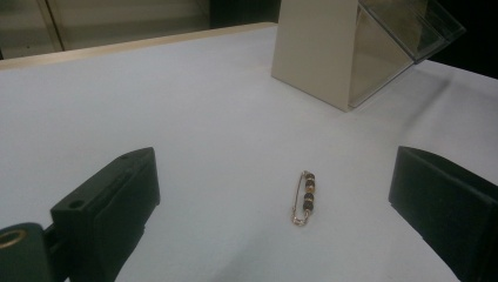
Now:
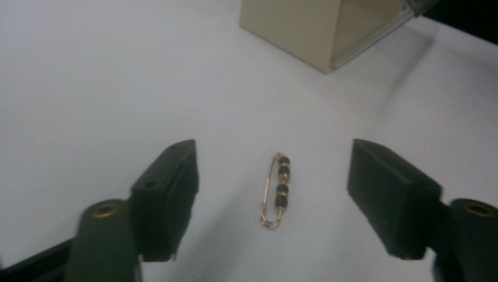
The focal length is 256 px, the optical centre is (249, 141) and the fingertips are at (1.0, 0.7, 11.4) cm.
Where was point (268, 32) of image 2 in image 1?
[295, 79]
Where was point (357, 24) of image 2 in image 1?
[371, 70]
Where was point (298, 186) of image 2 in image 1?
[324, 196]
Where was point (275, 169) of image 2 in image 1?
[303, 183]
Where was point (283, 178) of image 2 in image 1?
[309, 188]
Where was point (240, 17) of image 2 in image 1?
[271, 68]
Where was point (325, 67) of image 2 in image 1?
[345, 106]
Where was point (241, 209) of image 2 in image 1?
[272, 211]
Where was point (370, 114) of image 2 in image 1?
[388, 144]
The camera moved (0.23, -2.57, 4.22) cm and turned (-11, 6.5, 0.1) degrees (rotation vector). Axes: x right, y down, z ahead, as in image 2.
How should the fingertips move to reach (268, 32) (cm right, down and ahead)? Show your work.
Same point in image 1: (295, 79)
Lens distortion: small
With the camera's turn undone = (295, 79) rotated by (11, -6.5, -0.1) degrees = (267, 25)
Parallax in y = 25 - 32 = -7 px, too small to triangulate
Estimated depth ≈ 28.6 cm
Right of the camera = (x - centre x) * depth / focal length = (268 - 249) * 28.6 / 256 = 2.1 cm
Down from the camera = (y - centre y) * depth / focal length = (32 - 141) * 28.6 / 256 = -12.2 cm
Offset = (right, down, depth) - fingertips = (2.1, -12.2, 28.6) - (1.0, 0.7, 11.4) = (1.1, -12.9, 17.2) cm
Between the fingers? no
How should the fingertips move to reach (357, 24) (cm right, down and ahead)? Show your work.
Same point in image 1: (371, 70)
Lens distortion: small
With the camera's turn undone = (371, 70) rotated by (11, -6.5, -0.1) degrees = (344, 18)
Parallax in x = 344 - 357 = -13 px
Pixels from centre = 344 - 249 = 95 px
Depth = (focal length * move right - pixels from centre * move ahead) / parallax = (256 * 0.23 - 95 * 4.22) / (-13) = (58.88 - 400.9) / (-13) = -342.02 / (-13) = 26.3 cm
Right of the camera ≈ 11.3 cm
Down from the camera ≈ -12.2 cm
Offset = (right, down, depth) - fingertips = (11.3, -12.2, 26.3) - (1.0, 0.7, 11.4) = (10.3, -12.9, 14.9) cm
Between the fingers? no
